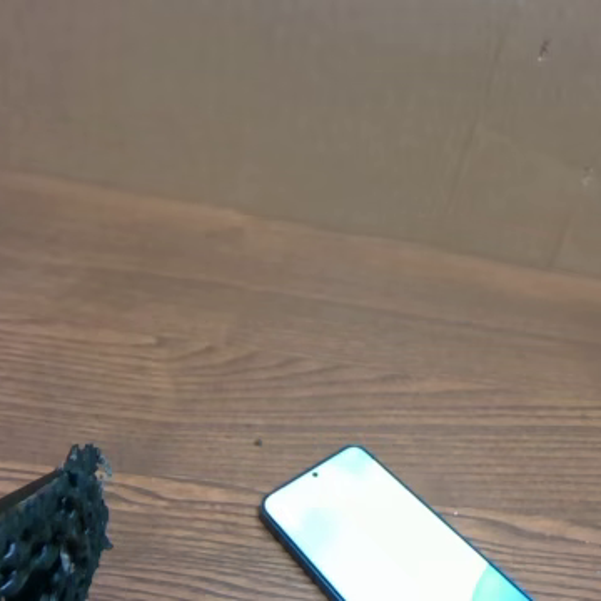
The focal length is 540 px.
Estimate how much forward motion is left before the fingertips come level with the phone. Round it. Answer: Counting only the direction the gripper points, the phone is ahead of the jaw tips by 12 cm.
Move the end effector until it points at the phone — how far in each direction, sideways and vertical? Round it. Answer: To line the gripper up with the phone, it should move 0 cm right and 16 cm down.
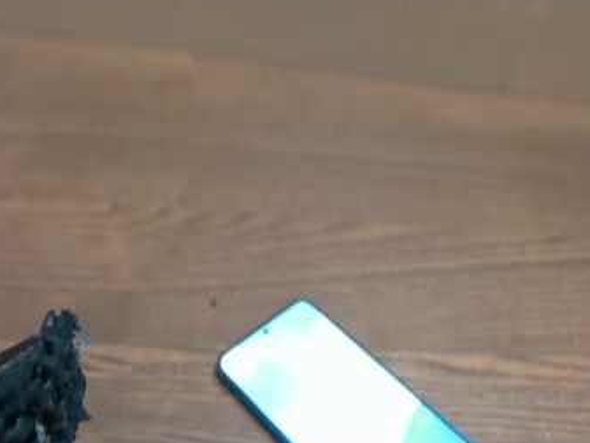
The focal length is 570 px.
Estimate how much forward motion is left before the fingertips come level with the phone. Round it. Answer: Counting only the direction the gripper points, the phone is ahead of the jaw tips by 15 cm.
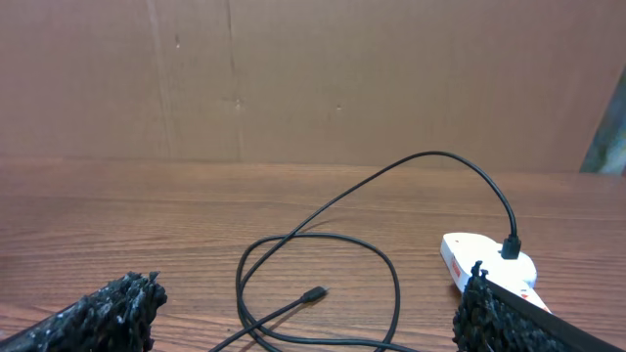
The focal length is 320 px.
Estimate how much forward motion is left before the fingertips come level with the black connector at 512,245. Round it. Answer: Counting only the direction the gripper points, the black connector at 512,245 is ahead of the jaw tips by 17 cm.
